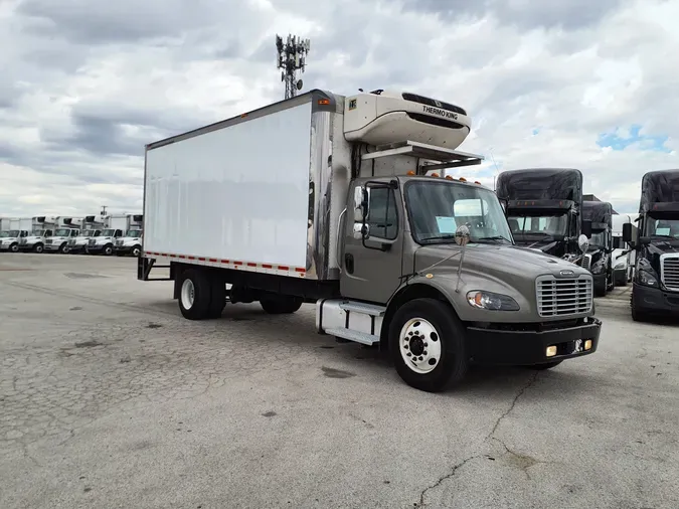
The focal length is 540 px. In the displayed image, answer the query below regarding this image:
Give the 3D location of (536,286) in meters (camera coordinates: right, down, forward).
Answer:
(1.88, 0.30, 5.15)

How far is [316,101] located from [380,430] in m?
4.28

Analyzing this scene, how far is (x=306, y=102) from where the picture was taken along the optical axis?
23.3 feet

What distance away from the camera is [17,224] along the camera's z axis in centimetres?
4884

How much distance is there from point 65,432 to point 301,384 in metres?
2.30

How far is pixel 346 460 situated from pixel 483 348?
6.39 feet

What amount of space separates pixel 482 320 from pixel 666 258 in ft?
23.0

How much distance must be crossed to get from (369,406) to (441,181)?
2.91 m

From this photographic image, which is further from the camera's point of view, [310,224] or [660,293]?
[660,293]

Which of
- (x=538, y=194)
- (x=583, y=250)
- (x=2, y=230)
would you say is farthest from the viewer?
(x=2, y=230)

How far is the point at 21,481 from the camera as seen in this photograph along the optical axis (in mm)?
3447

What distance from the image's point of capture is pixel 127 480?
3480 millimetres

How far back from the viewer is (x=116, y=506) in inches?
124

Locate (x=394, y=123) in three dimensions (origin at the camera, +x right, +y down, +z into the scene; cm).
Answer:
(69, -163, 673)

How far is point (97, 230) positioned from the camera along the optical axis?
41781mm

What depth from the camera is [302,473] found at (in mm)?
3621

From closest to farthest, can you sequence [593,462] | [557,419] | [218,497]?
[218,497]
[593,462]
[557,419]

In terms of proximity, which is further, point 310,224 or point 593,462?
point 310,224

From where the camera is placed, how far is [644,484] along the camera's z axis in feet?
11.7

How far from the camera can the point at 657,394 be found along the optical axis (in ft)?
18.7

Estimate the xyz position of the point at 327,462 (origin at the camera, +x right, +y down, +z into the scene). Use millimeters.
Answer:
(-85, 1459, 3803)

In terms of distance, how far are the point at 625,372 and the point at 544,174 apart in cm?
851

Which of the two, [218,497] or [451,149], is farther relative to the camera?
[451,149]
